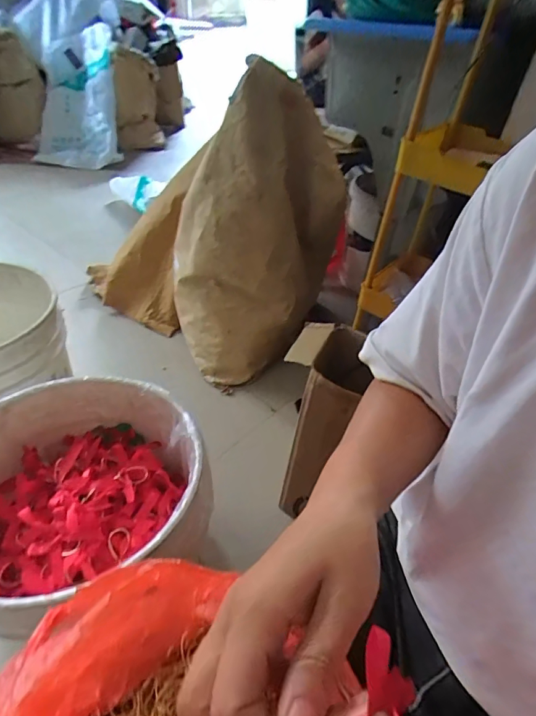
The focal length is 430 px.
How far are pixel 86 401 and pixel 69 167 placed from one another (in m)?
2.01

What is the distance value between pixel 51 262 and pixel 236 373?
37.00 inches

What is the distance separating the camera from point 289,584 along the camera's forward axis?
0.623 feet

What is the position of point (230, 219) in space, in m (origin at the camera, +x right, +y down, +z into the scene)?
(-0.078, -0.287, 0.889)

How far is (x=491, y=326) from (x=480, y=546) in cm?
14.2

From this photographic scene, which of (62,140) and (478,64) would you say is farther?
(62,140)

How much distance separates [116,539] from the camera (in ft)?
1.68

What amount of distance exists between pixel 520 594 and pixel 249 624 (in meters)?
0.18

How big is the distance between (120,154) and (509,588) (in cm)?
257.4

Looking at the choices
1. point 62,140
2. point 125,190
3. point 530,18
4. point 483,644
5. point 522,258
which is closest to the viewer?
point 522,258

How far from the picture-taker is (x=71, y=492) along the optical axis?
0.53 m

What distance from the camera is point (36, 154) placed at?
2262mm

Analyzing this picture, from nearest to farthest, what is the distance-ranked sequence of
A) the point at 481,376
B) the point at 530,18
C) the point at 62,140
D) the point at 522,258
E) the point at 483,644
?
the point at 522,258, the point at 481,376, the point at 483,644, the point at 530,18, the point at 62,140

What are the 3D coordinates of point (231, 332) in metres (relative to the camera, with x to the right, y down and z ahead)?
(-0.089, -0.062, 1.062)

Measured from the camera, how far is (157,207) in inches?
47.67

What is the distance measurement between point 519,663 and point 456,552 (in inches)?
2.61

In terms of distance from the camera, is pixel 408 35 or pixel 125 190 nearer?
pixel 408 35

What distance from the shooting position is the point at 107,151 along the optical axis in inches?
90.92

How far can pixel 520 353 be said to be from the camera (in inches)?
9.13

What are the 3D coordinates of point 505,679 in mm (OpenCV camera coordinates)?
(147, 198, 266)

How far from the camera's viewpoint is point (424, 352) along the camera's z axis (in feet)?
1.04

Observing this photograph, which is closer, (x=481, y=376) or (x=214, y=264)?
(x=481, y=376)

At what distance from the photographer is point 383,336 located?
14.07 inches
